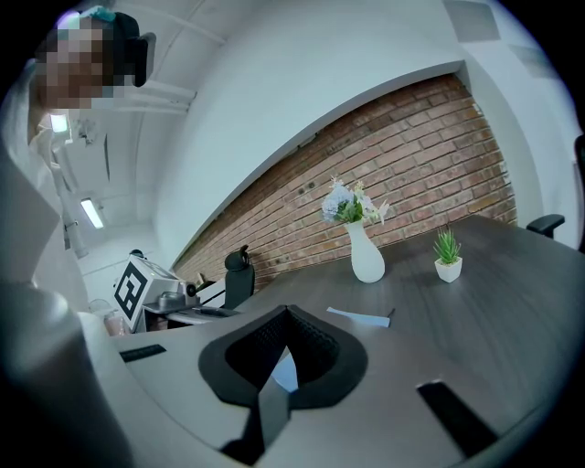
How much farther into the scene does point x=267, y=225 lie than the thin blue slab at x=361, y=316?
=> 71.5 centimetres
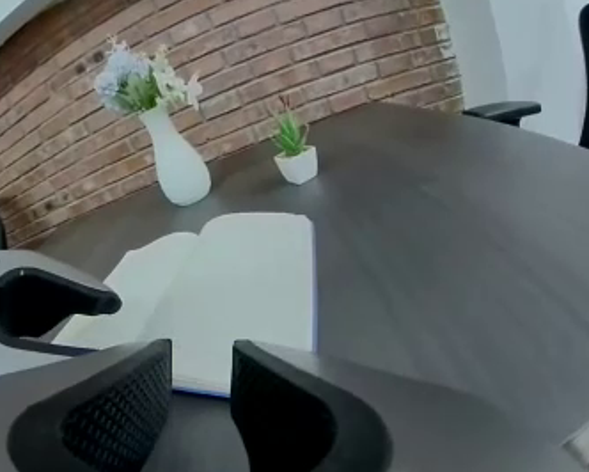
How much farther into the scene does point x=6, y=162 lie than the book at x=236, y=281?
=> 33.5 centimetres
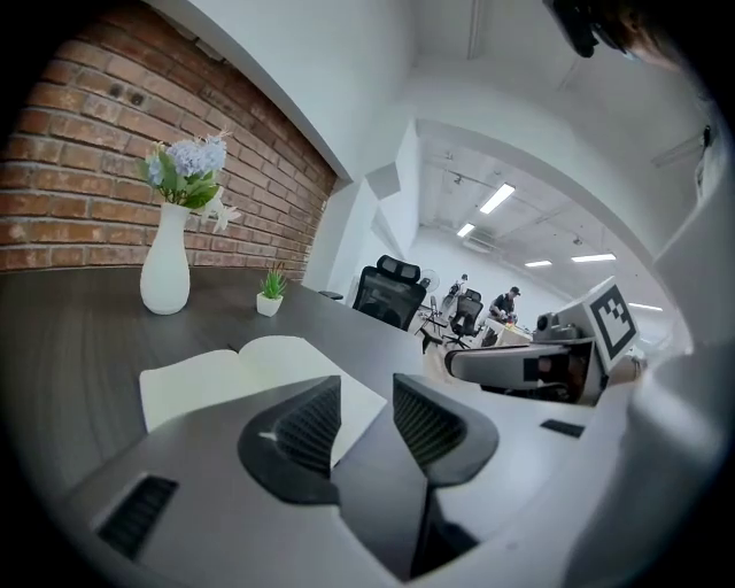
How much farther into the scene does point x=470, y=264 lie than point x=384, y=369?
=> 417.8 centimetres
